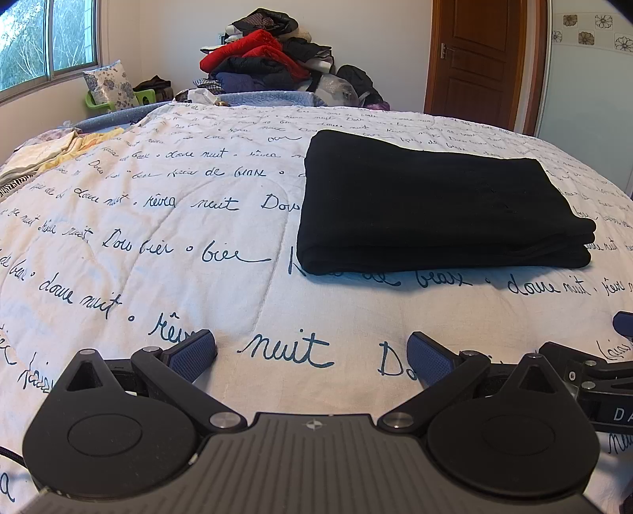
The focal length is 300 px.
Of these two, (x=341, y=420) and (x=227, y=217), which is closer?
(x=341, y=420)

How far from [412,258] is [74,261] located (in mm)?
250

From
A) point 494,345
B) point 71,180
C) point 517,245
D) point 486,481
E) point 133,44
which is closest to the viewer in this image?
point 486,481

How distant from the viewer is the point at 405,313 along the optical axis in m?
0.16

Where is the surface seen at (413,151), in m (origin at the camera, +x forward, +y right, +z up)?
(0.297, 0.112, 0.128)

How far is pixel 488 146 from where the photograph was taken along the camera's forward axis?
46.0 centimetres

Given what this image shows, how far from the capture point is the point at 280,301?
162mm

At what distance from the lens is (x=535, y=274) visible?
0.18 m

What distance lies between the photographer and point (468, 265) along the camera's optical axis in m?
0.17

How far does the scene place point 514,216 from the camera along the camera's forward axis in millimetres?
183

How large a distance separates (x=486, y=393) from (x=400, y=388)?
1.83 inches

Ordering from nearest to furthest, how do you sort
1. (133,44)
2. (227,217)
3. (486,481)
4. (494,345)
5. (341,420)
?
(486,481)
(341,420)
(494,345)
(227,217)
(133,44)

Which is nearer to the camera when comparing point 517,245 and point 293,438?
point 293,438

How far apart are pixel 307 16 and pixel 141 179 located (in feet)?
7.62

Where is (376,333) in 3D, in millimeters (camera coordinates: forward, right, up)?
(146, 33, -34)

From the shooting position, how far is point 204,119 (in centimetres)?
55.5

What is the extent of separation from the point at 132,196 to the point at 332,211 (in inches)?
8.84

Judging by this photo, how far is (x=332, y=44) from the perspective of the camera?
182.9cm

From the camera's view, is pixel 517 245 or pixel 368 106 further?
pixel 368 106

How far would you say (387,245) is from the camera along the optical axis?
0.16 meters

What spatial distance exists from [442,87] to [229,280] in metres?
2.53

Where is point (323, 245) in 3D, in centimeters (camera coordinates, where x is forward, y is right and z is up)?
(16.5, 0.6, 1.2)

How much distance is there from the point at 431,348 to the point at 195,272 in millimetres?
146
